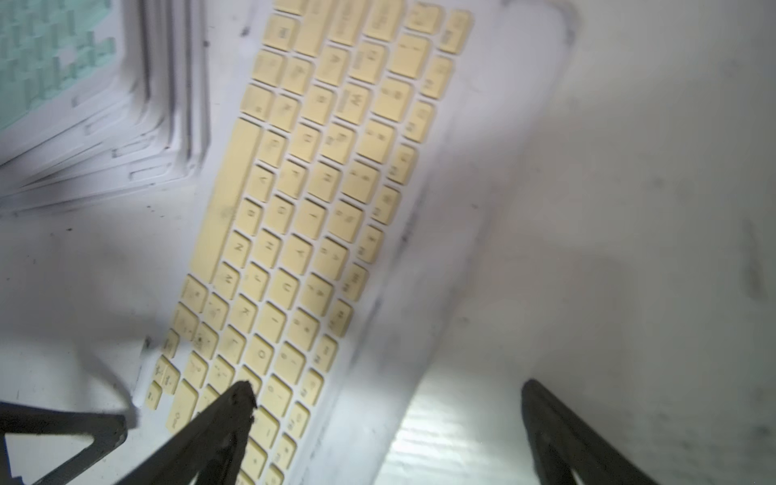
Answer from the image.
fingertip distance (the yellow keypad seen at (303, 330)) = 2 inches
